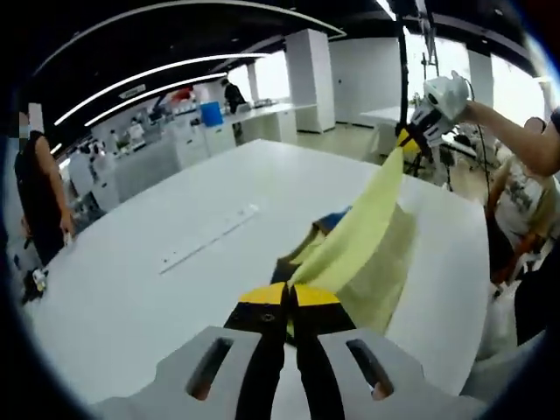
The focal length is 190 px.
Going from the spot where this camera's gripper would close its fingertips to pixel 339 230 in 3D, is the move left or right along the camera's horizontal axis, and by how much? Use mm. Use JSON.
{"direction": "right", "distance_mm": 48}

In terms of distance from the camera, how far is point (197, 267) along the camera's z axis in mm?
332

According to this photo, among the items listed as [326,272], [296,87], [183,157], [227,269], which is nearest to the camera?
[326,272]

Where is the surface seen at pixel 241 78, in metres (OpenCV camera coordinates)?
(-1.634, -4.569, 5.351)

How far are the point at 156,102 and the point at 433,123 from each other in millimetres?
6856

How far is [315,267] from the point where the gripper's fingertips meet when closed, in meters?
0.026

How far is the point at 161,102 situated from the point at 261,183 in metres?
6.419

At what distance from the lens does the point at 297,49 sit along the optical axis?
10.302 ft

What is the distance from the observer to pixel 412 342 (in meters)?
0.164

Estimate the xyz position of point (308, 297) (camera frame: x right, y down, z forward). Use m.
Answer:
(0.011, 0.050, 0.093)

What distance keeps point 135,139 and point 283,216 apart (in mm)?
6012

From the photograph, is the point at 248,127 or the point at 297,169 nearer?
the point at 297,169

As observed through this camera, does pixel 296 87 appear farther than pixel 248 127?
Yes

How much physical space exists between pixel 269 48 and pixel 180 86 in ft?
10.617

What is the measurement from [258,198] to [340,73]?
504.3cm

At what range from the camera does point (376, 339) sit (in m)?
0.051

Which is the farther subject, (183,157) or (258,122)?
(258,122)

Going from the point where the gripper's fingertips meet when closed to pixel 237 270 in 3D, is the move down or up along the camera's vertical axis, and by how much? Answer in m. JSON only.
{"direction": "down", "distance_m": 0.070}

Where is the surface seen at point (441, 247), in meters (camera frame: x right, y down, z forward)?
(0.331, 0.088, 0.290)

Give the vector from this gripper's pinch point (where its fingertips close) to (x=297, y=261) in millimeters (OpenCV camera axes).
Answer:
(20, 49, 200)

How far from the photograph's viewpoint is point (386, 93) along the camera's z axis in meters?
3.427

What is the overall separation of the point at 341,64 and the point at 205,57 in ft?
12.380

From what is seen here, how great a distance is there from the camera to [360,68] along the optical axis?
346.8 centimetres

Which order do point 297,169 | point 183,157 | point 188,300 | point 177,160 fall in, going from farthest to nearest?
1. point 183,157
2. point 177,160
3. point 297,169
4. point 188,300

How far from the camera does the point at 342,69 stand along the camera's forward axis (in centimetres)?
375.1

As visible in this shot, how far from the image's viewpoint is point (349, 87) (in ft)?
12.904

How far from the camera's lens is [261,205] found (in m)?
0.493
